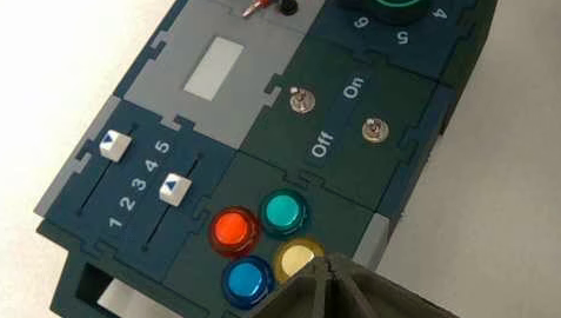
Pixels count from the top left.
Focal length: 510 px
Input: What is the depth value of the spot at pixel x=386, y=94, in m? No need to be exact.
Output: 0.34 m.
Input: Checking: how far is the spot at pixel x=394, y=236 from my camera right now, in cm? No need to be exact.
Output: 39 cm.
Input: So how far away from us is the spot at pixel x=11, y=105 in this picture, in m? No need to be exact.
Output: 0.50 m.
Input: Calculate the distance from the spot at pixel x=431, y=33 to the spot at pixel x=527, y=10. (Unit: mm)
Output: 155 mm.
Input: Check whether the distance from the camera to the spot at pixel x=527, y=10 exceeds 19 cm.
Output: Yes.
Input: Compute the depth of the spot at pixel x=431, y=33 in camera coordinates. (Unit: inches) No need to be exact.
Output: 14 in.
